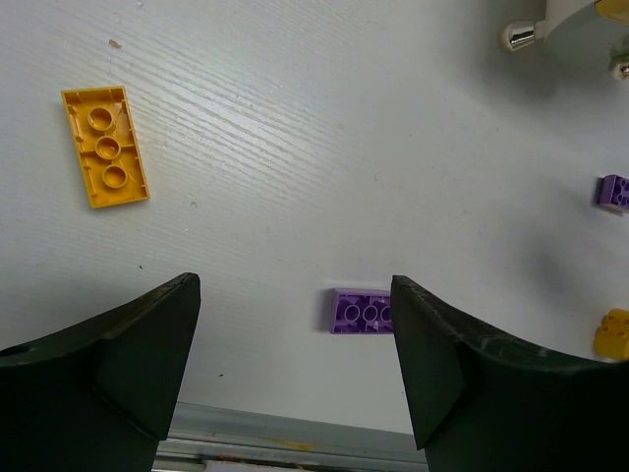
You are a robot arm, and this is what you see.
Find how much deeper the spot at (151, 34) is than the spot at (25, 442) in this image. [cm] Answer in a sentence. Compared with the spot at (25, 442), the spot at (151, 34) is farther from the lens by 17.3 centimetres.
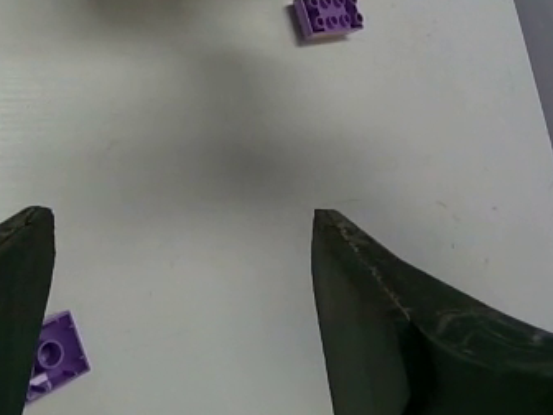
Find how much deeper the spot at (469, 116) is than the spot at (425, 256) in this image. [cm] Answer in a sentence. Compared with the spot at (425, 256), the spot at (469, 116) is farther from the lens by 8.7 centimetres.
